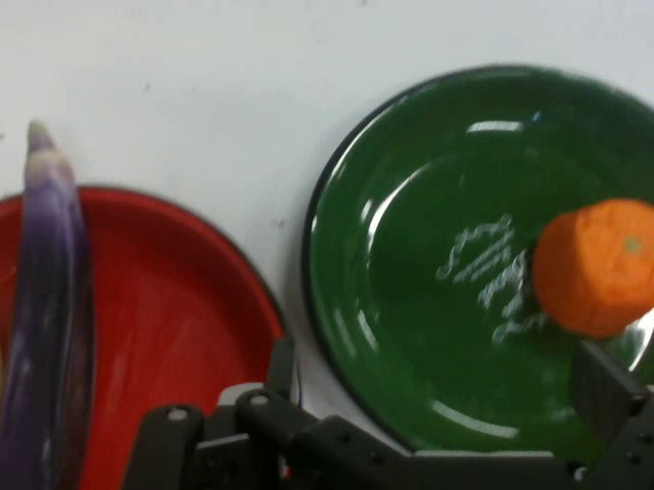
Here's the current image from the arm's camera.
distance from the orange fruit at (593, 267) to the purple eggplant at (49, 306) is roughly 25.0 cm
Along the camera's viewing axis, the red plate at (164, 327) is 33.1 cm out.
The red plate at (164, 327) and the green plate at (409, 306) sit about 13.1 cm from each other.
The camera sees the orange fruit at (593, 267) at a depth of 28.3 cm.
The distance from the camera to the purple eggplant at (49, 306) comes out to 28.9 cm.
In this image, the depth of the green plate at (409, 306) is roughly 32.9 cm.
